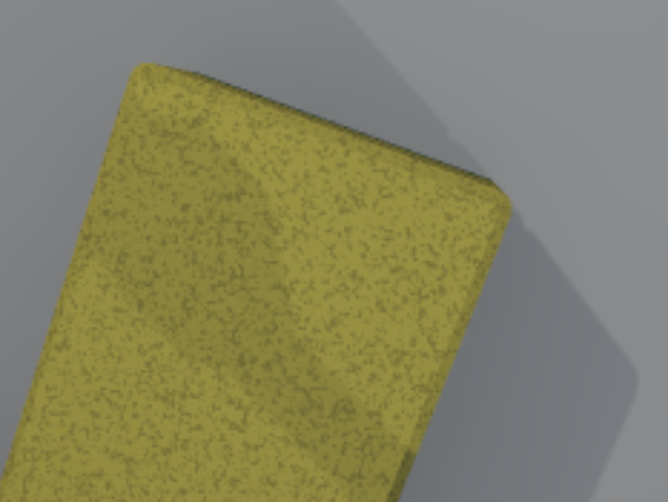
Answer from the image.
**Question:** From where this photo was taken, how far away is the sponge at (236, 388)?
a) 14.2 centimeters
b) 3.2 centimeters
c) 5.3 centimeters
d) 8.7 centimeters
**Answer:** a

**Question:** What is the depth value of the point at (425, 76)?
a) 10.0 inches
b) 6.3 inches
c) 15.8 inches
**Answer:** b

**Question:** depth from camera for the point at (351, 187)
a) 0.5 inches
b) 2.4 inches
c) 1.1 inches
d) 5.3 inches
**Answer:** d

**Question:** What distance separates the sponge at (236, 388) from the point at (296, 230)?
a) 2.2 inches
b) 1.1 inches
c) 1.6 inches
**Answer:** b

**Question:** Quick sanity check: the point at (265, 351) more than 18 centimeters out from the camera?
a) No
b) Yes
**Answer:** a

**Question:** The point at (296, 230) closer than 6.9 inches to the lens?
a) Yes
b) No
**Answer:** a

